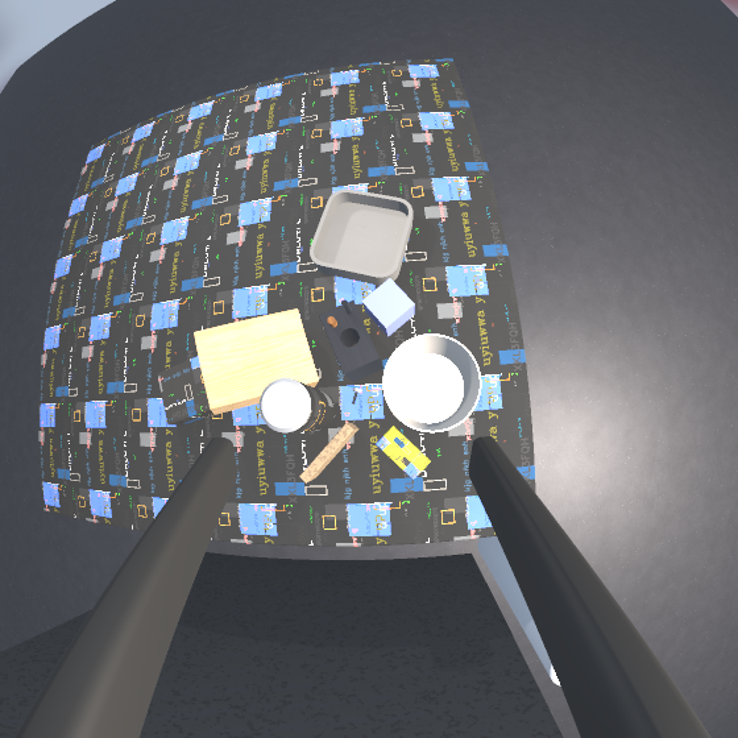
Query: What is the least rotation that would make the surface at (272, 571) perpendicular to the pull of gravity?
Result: About 90 degrees.
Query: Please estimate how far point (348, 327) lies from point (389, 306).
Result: About 6.3 centimetres.
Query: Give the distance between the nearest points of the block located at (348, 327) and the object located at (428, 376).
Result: About 0.8 centimetres.
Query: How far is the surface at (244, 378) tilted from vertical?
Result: About 67 degrees.
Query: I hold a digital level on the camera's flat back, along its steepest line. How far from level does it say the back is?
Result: About 10 degrees.
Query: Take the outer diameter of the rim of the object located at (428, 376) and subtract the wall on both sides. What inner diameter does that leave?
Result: About 10.5 centimetres.
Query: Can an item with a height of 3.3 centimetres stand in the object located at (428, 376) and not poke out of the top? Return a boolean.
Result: True
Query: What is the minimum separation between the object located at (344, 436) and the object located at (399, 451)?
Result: About 2.9 centimetres.
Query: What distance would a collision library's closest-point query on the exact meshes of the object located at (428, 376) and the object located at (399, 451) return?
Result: About 1.4 centimetres.
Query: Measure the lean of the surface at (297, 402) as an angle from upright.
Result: About 90 degrees.
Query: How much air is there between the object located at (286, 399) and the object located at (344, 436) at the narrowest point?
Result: About 2.0 centimetres.
